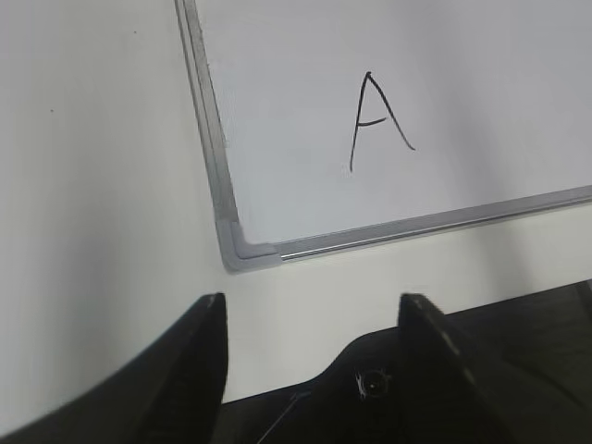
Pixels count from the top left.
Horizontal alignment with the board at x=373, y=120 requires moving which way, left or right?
right
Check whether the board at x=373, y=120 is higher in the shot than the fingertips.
yes
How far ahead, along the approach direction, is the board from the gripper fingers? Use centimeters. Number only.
34.6
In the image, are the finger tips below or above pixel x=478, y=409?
above
